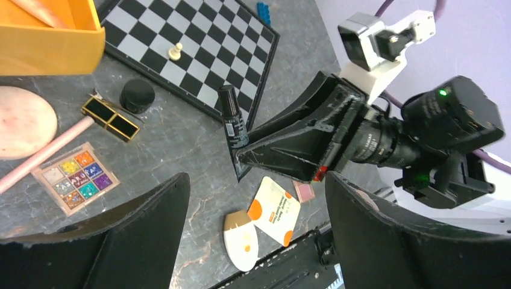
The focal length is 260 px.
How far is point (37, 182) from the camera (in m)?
0.315
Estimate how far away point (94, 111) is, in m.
0.356
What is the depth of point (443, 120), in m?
0.228
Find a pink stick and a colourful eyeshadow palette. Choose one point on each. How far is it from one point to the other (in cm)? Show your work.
Pink stick: pixel (41, 156), depth ≈ 31.5 cm
Colourful eyeshadow palette: pixel (77, 180), depth ≈ 33.2 cm
Offset across the image ≈ 4.5 cm
Depth offset = 33.2 − 31.5 = 1.7 cm
Straight-line distance = √(offset across the image² + depth offset²) = √(4.5² + 1.7²) = 4.8 cm
